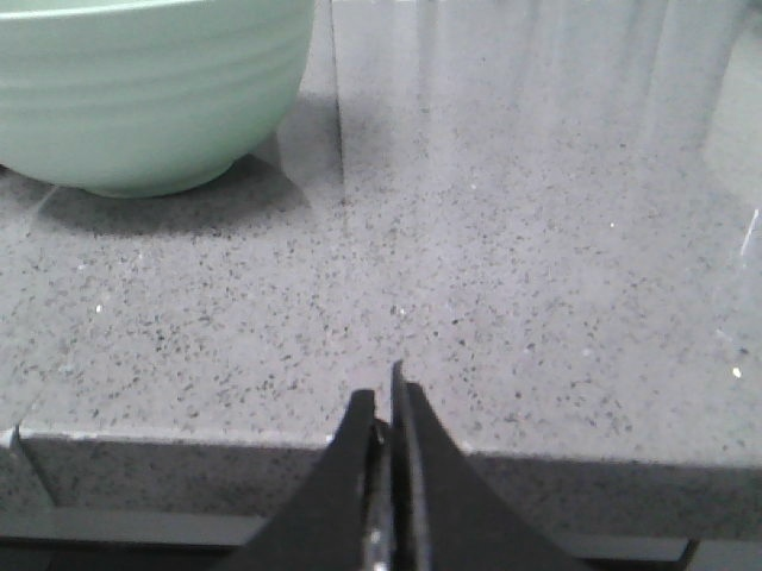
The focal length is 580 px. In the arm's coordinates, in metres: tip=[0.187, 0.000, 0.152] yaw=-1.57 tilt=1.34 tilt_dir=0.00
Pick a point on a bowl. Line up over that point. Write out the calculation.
Bowl: at (136, 98)
Spot straight below the gripper: (399, 562)
Offset right in the picture ≈ -0.093 m
Offset up in the picture ≈ 0.143 m
Picture right, in the arm's axes = (cos(yaw), sin(yaw)) = (cos(-1.57), sin(-1.57)) = (0.001, -1.000)
Picture up, in the arm's axes = (-sin(yaw), cos(yaw)) = (1.000, 0.001)
Move = offset right · picture right + offset up · picture up = -0.093 · (0.001, -1.000) + 0.143 · (1.000, 0.001) = (0.143, 0.093) m
Target = tip + move = (0.187, 0.000) + (0.143, 0.093) = (0.330, 0.093) m
Length of the move = √(0.143² + 0.093²) = 0.171 m
Lined up already (within 0.02 m)? 0.171 ≥ 0.02, so no
